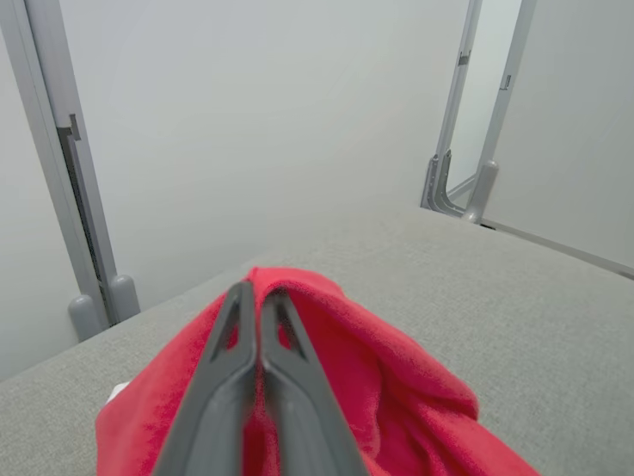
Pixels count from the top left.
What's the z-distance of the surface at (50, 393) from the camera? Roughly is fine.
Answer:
approximately 31 centimetres
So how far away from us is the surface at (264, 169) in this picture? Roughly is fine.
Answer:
approximately 84 centimetres
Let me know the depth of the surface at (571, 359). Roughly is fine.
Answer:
approximately 41 centimetres
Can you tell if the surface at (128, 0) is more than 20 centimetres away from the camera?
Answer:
yes
